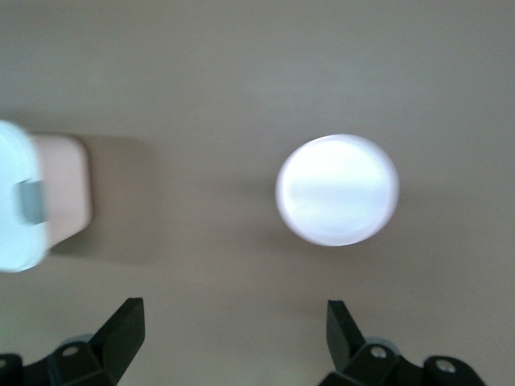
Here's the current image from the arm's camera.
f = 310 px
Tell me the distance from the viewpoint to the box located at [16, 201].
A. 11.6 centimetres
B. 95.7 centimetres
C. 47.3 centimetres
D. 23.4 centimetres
C.
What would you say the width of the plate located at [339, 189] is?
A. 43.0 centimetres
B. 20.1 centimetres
B.
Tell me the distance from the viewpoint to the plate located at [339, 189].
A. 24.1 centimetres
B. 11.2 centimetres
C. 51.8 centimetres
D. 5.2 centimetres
C.
